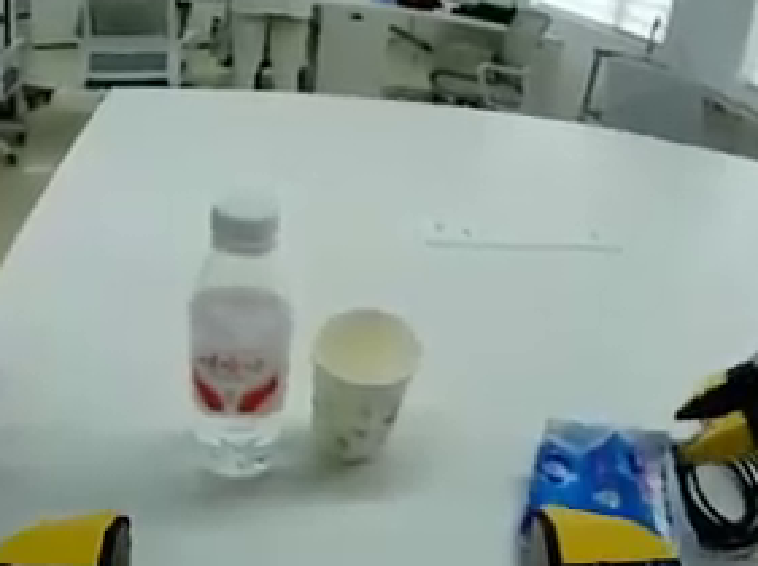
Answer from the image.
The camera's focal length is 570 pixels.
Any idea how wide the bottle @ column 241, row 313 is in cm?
5.0 centimetres.

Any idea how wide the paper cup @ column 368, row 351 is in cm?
5.4 centimetres.

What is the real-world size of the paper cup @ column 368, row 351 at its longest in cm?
9.7 centimetres.

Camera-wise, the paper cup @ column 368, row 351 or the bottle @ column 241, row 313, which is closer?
The bottle.

